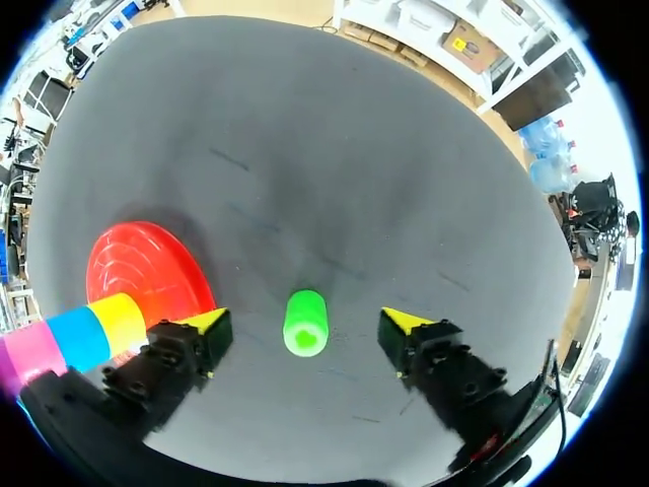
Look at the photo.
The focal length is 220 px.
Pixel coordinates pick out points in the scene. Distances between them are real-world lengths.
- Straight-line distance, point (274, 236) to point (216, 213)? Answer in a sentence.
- In the real scene, point (274, 236) and point (216, 213) are separated by 2.0 inches, point to point.
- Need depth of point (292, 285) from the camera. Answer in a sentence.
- Judging by eye, point (292, 285) is 6.1 inches from the camera.
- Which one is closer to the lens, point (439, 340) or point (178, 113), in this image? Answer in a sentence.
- Looking at point (439, 340) and point (178, 113), the camera sits closer to point (439, 340).
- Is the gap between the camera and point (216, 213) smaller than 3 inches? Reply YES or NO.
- NO
